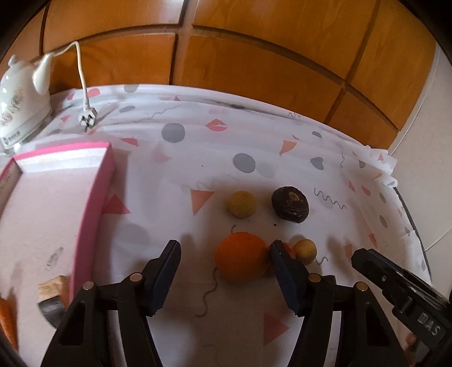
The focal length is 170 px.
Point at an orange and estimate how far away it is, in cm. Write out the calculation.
Location: (242, 255)
Edges: (214, 257), (269, 257)
Size in the image = 269 - 214 = 55 px
Actual size ~ 3.8 cm
Distance from the camera = focal length * actual size / size in the image = 170 * 3.8 / 55 = 11.7 cm
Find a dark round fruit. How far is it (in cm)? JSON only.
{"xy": [289, 203], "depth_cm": 16.9}
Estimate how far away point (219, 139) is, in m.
0.217
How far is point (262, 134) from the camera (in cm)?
22.9
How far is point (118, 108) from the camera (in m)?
0.242
